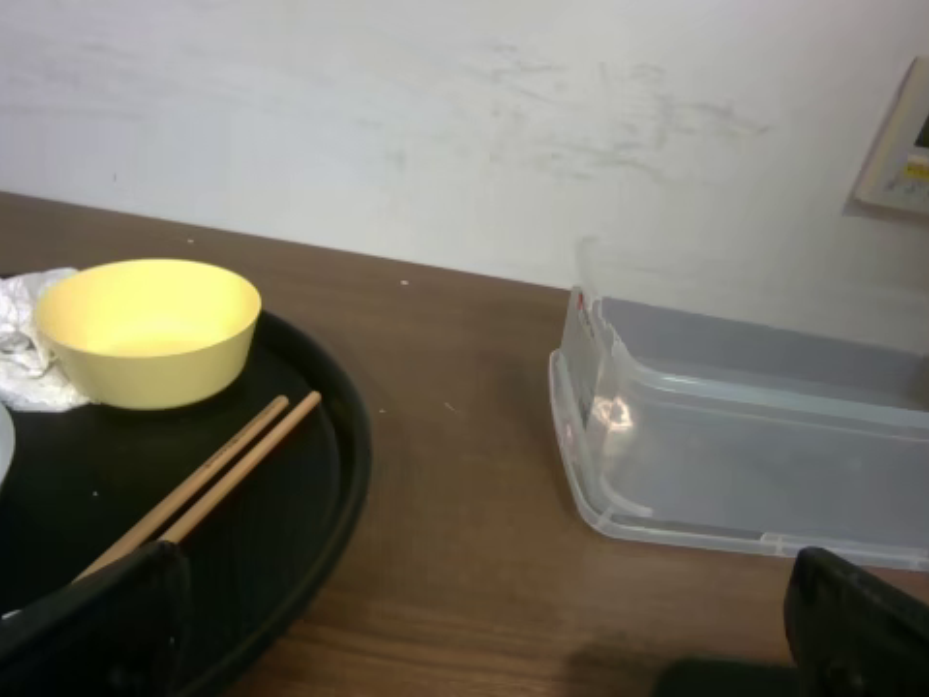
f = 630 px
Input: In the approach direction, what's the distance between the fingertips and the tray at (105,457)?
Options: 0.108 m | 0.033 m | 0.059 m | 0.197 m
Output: 0.197 m
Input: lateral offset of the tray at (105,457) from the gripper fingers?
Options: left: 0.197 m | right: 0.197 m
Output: left: 0.197 m
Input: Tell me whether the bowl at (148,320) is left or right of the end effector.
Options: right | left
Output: left
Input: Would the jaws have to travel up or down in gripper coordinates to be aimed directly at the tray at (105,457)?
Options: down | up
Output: down
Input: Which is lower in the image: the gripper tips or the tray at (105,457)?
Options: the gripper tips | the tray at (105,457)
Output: the gripper tips
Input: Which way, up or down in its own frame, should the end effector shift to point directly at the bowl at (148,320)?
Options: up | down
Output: down
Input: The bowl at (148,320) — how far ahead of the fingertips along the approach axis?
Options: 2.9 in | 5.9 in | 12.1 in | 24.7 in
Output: 12.1 in
